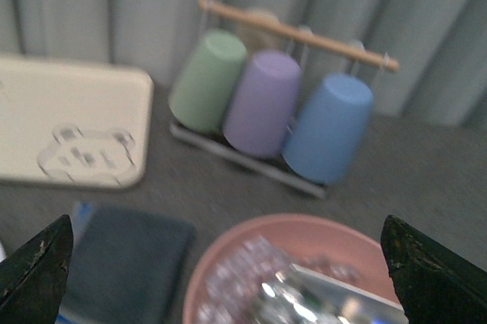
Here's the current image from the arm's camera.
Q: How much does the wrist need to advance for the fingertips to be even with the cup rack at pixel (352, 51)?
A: About 36.4cm along the axis.
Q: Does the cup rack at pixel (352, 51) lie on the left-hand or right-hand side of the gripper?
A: Right!
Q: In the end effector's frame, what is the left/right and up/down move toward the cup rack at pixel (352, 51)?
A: Move the gripper 18.7cm to the right and 6.2cm down.
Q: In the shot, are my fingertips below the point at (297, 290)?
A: No.
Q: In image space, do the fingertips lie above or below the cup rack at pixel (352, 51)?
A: The fingertips appear below the cup rack at pixel (352, 51) in the 2D image.
